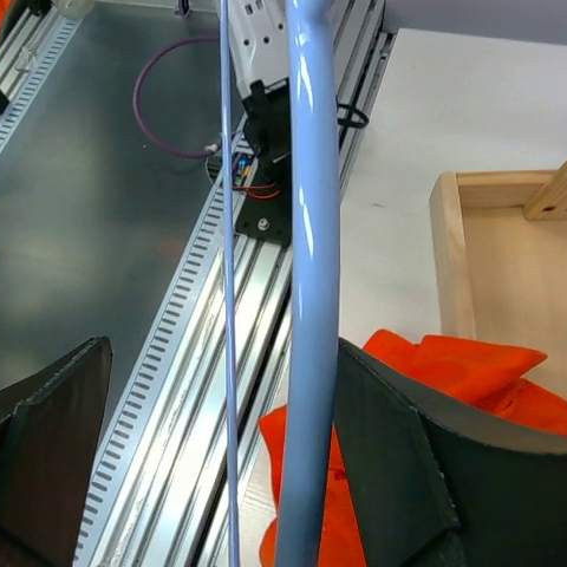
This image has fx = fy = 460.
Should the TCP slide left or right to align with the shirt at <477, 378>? Right.
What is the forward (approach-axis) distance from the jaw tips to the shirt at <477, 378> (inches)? 3.6 inches.
